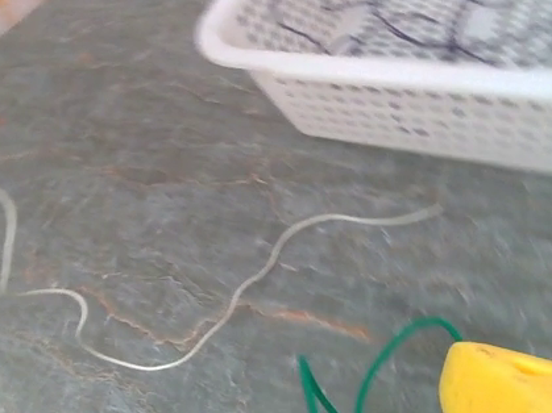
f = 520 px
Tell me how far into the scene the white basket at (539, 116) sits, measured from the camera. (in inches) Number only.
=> 9.1
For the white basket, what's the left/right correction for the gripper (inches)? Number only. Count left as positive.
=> -6.0
